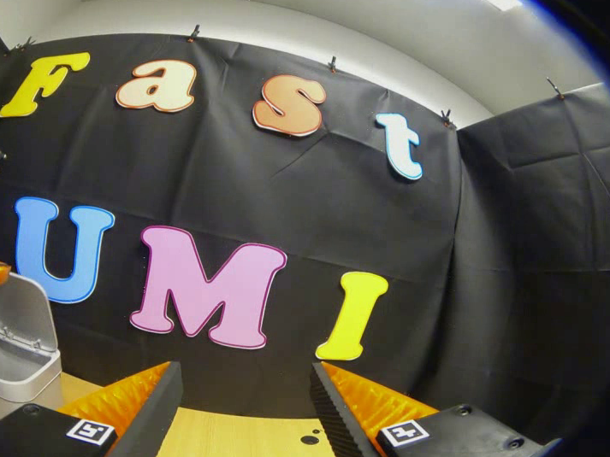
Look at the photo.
For this image, determine the depth of the spot at pixel (312, 291).
Answer: approx. 69.0 cm
Need depth of the spot at pixel (353, 92) from the camera.
Answer: approx. 82.3 cm
Which has more distance from the camera: the spot at pixel (442, 221) or the lid @ (25, 309)?
Answer: the spot at pixel (442, 221)
Tell me the depth offset from the spot at pixel (11, 295) to the spot at pixel (228, 237).
Answer: approx. 35.5 cm
